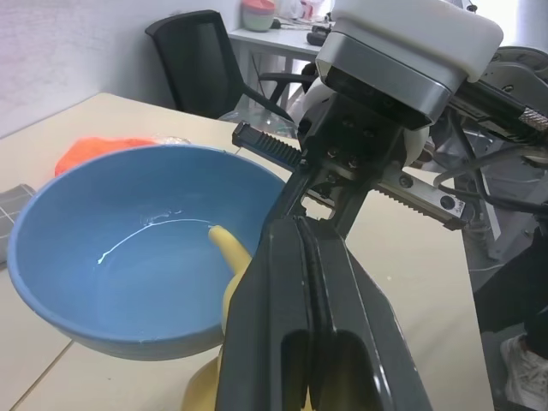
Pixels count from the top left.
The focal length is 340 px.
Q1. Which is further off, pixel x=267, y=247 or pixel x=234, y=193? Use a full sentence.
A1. Comparing how far pixel x=267, y=247 and pixel x=234, y=193 are from the camera, the farther is pixel x=234, y=193.

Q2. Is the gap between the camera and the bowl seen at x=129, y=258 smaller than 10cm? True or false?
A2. false

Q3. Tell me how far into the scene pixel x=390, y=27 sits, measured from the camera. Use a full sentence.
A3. Looking through the camera, pixel x=390, y=27 is about 9.2cm away.

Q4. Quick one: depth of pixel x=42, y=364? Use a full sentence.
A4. Looking through the camera, pixel x=42, y=364 is about 31.6cm away.

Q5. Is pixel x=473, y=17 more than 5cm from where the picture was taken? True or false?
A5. true

